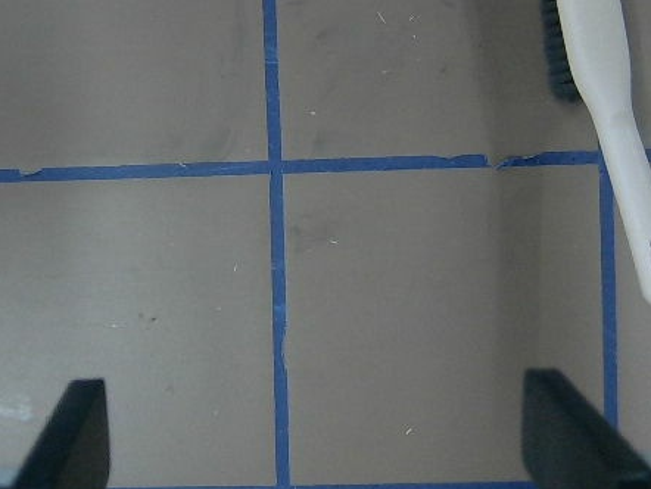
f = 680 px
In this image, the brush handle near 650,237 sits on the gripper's right.
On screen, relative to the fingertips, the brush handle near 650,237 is higher.
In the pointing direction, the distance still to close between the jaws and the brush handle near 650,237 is 25 cm.
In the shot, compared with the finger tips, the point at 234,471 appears lower.
